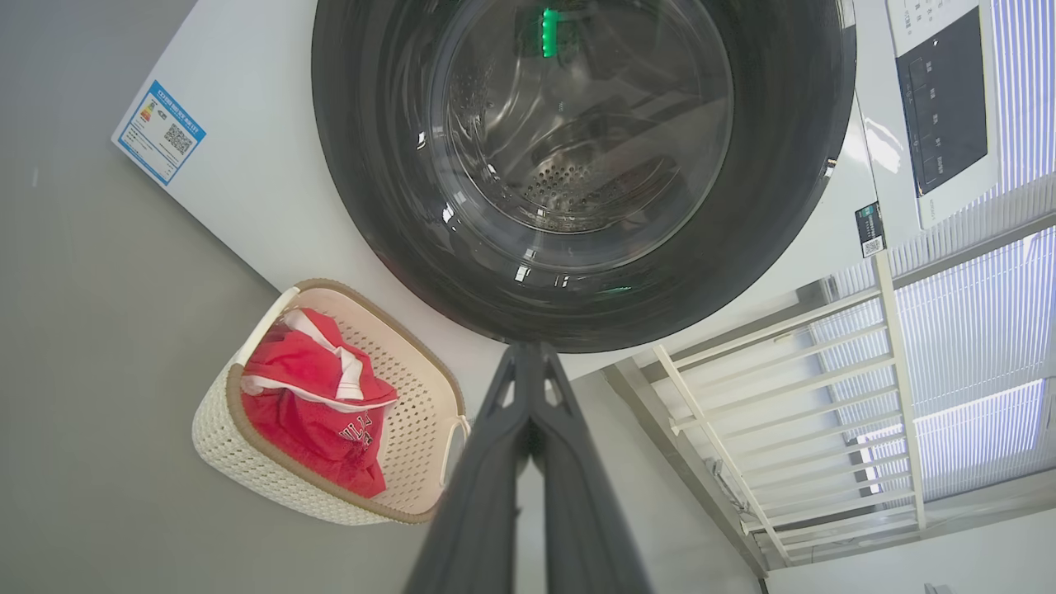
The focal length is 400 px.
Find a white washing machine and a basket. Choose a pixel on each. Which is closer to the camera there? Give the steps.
White washing machine: pixel (573, 172), depth ≈ 46.9 cm
Basket: pixel (426, 413), depth ≈ 63.6 cm
Depths: 46.9 < 63.6
Answer: white washing machine
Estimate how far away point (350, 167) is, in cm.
41.9
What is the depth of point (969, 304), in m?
1.47
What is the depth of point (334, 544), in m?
0.52
